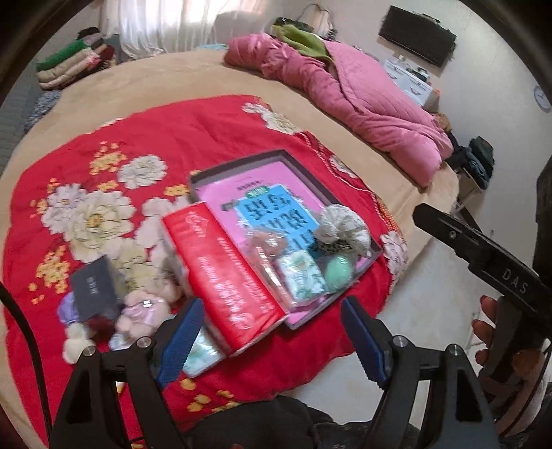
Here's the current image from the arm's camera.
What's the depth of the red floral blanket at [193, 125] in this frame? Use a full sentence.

The camera sees the red floral blanket at [193, 125] at a depth of 47.5cm.

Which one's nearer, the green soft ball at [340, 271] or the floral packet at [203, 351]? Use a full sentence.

Looking at the green soft ball at [340, 271] and the floral packet at [203, 351], the camera sits closer to the floral packet.

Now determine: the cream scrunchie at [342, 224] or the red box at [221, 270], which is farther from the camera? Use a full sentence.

In this photo, of the cream scrunchie at [342, 224] and the red box at [221, 270], the more distant one is the cream scrunchie.

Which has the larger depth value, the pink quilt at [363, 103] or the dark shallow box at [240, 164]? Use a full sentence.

Given the pink quilt at [363, 103] and the dark shallow box at [240, 164], the farther one from the lens is the pink quilt.

